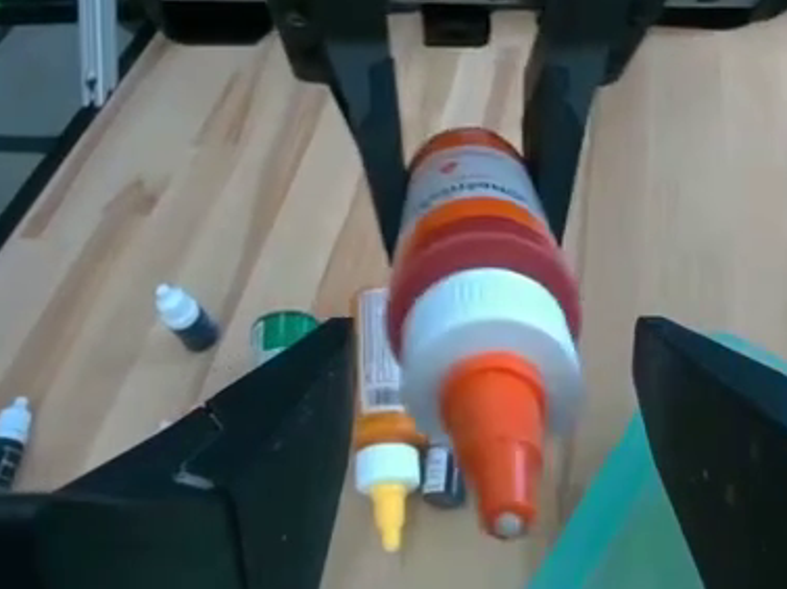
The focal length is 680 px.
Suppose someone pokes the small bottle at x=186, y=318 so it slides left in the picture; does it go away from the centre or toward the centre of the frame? away from the centre
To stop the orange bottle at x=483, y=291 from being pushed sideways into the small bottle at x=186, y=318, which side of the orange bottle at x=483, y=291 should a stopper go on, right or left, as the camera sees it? left
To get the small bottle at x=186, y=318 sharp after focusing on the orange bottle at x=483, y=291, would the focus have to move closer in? no
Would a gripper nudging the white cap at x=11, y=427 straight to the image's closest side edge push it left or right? left
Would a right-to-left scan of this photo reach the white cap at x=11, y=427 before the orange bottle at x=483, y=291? no
